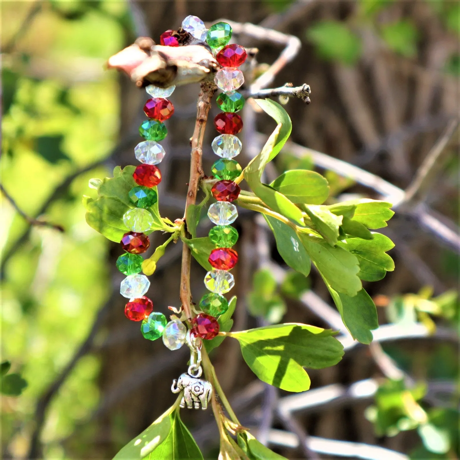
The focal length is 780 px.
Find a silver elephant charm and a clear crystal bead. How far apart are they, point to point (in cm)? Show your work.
Silver elephant charm: pixel (193, 390), depth ≈ 20.9 cm
Clear crystal bead: pixel (149, 152), depth ≈ 21.8 cm
Offset across the image ≈ 6.6 cm
Depth offset = 21.8 − 20.9 = 0.9 cm
Distance = √(offset across the image² + depth offset²) = √(6.6² + 0.9²) = 6.7 cm
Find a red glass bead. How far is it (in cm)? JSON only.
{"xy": [231, 55], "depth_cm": 21.2}
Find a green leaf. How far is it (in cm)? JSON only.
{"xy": [265, 157], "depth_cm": 19.8}
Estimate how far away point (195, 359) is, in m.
0.217
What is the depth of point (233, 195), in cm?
21.0
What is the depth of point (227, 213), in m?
0.215
